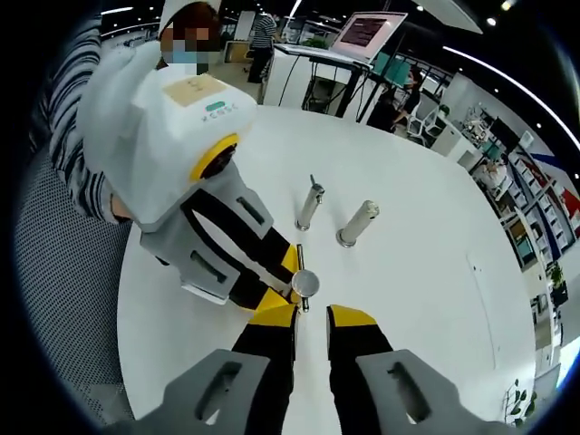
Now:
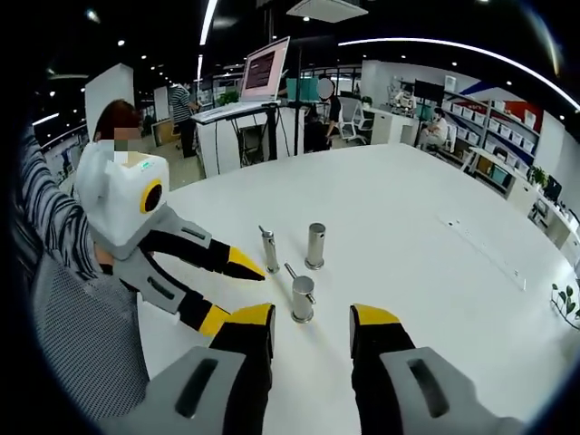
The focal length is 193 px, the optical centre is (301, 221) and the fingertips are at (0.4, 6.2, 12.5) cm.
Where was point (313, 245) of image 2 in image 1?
[357, 222]
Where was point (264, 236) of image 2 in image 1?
[313, 189]
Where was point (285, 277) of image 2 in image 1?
[308, 242]
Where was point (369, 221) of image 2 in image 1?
[411, 225]
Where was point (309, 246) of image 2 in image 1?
[352, 220]
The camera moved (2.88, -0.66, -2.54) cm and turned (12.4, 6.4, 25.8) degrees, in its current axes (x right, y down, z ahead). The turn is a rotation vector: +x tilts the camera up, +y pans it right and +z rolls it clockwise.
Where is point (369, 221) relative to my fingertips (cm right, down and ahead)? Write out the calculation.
In image 1: (411, 225)
Lens distortion: too large to triangulate
Depth by eye ≈ 34.0 cm
Right of the camera ≈ 12.6 cm
Down from the camera ≈ -0.1 cm
Offset = (right, down, depth) − fingertips = (12.6, -0.1, 34.0) − (0.4, 6.2, 12.5) = (12.2, -6.3, 21.5) cm
Between the fingers? no
